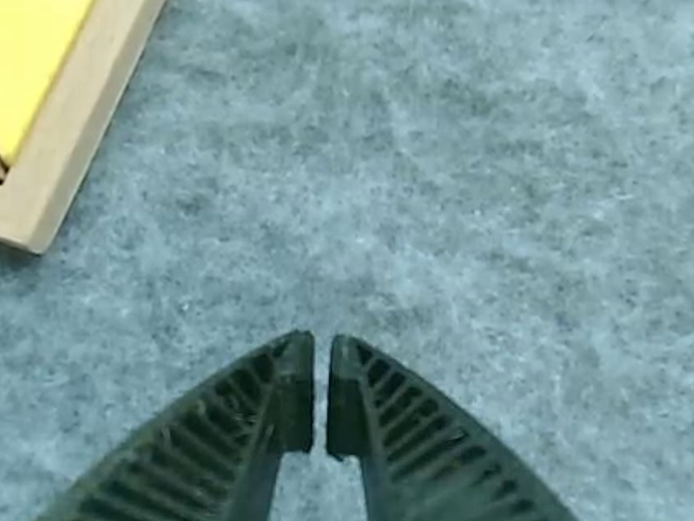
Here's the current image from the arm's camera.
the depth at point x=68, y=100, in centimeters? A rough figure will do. 15 centimeters
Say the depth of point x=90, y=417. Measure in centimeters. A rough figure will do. 14 centimeters
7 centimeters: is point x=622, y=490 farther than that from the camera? Yes
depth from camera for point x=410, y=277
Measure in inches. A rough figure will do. 6 inches
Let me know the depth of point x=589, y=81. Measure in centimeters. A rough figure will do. 15 centimeters
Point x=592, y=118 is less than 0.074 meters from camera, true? No
